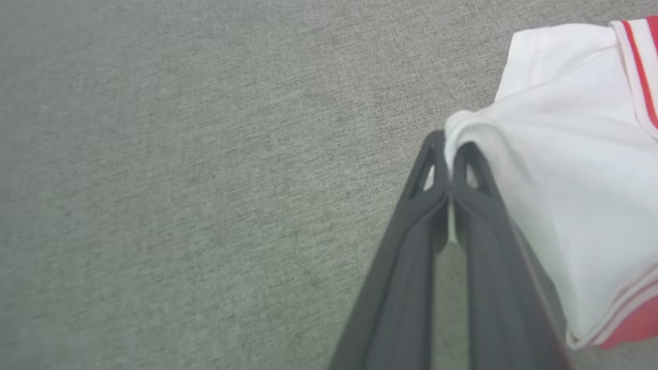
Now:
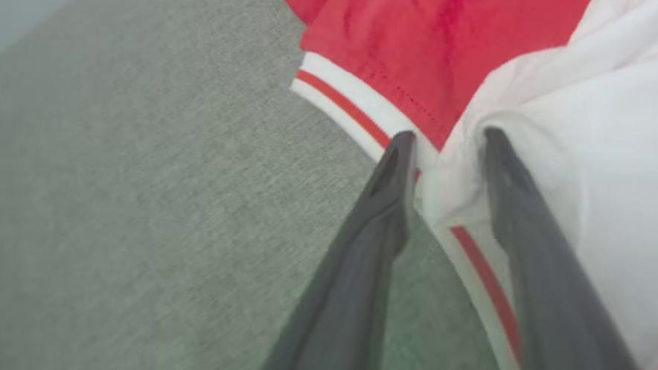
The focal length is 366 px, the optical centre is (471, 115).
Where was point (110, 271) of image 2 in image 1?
[188, 7]
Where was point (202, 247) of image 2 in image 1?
[252, 5]
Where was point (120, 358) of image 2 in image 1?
[179, 46]
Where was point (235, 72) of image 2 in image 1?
out of view
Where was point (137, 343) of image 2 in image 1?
[193, 41]
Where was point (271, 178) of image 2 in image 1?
out of view
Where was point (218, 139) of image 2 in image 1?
out of view
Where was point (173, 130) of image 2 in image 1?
out of view
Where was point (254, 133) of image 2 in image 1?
out of view
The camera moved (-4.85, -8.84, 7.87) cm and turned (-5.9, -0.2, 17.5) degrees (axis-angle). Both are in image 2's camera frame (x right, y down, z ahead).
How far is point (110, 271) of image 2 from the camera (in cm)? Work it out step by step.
Match in image 1: (188, 7)
Lens distortion: too large to triangulate
Depth ≈ 12.5 cm
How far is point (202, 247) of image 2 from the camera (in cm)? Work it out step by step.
Match in image 1: (252, 5)
Lens distortion: too large to triangulate
Depth ≈ 12.2 cm
